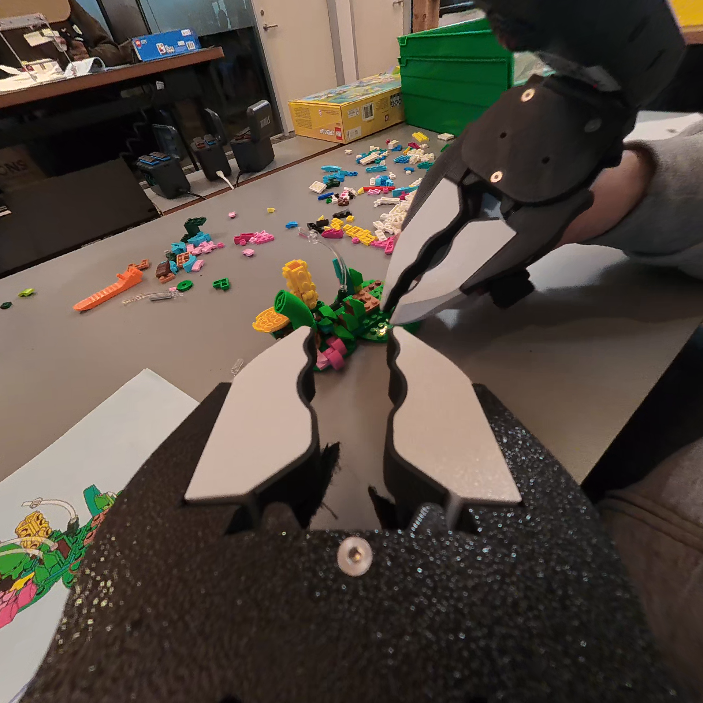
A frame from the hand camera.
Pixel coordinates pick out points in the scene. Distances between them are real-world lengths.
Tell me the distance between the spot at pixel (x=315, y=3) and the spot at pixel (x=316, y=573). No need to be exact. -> About 499 centimeters.
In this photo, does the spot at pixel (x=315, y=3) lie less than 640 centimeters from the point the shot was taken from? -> Yes.
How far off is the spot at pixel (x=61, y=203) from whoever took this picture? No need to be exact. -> Roughly 47 centimeters.
